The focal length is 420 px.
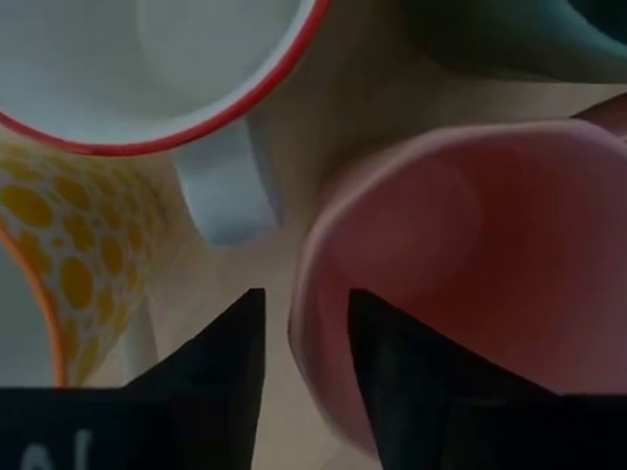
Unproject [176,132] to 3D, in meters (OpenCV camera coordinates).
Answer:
(-0.025, -0.019, 0.075)

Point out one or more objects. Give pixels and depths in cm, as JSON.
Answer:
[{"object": "pink mug", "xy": [482, 260], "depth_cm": 16.9}]

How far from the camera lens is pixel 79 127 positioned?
0.079 metres

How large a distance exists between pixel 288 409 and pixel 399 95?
163 mm

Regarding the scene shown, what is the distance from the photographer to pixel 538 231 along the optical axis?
0.450 feet

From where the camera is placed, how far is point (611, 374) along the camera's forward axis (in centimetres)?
10.6

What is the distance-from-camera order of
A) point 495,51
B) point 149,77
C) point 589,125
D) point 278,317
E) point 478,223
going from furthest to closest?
point 278,317
point 478,223
point 149,77
point 495,51
point 589,125

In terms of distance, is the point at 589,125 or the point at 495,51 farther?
the point at 495,51

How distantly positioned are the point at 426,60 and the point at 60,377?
6.64 inches

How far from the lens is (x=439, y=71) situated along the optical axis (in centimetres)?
17.7

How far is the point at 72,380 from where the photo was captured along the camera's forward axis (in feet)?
0.297

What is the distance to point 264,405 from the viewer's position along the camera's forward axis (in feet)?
0.725

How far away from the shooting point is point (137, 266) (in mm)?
135

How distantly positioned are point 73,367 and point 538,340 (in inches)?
4.85

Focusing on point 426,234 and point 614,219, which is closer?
point 614,219

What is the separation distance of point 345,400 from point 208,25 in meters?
0.145

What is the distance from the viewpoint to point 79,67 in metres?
0.105

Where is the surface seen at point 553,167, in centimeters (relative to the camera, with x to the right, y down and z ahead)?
(5.9, -1.7, 10.9)
